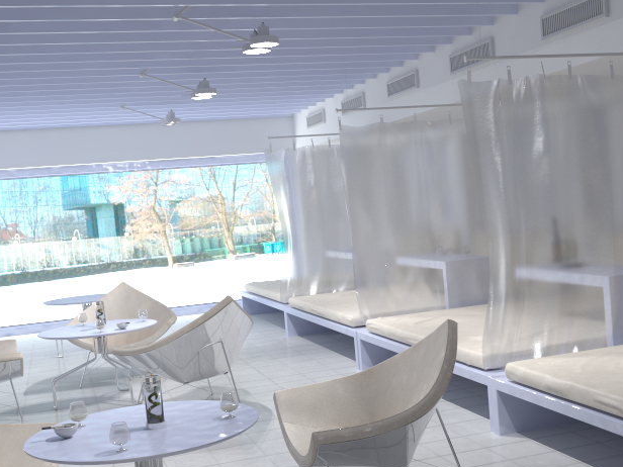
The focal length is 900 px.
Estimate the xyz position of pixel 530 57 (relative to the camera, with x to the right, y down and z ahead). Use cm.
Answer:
(116, -93, 471)

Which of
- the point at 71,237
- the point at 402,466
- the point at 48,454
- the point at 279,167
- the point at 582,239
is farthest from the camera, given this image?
the point at 71,237

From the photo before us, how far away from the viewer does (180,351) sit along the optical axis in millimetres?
5621

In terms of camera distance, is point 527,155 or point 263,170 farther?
point 263,170

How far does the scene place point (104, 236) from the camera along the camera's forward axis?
12.9 metres

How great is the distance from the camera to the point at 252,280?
13.5m

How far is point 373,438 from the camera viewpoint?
127 inches

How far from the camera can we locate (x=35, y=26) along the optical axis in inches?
219

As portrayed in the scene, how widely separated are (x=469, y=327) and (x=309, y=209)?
3.45 m

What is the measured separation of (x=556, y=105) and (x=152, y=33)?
2799 millimetres

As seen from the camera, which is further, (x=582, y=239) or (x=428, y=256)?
(x=428, y=256)

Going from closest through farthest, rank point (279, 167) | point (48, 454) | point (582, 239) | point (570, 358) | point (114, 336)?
point (48, 454) → point (570, 358) → point (582, 239) → point (114, 336) → point (279, 167)

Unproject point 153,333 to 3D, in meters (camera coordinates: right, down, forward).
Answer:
(-1.31, 0.83, 7.52)

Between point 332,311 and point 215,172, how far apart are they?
634 centimetres

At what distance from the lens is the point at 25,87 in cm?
788

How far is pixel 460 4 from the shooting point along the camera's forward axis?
19.5 ft

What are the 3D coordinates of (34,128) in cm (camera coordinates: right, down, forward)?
(-329, -124, 1095)

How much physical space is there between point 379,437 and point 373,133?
3.88 m

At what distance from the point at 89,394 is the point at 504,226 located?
366cm

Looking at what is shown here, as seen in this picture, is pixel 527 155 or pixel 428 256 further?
pixel 428 256

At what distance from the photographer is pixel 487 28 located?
21.3ft

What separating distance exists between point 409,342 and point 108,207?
8.00 metres

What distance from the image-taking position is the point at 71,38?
234 inches
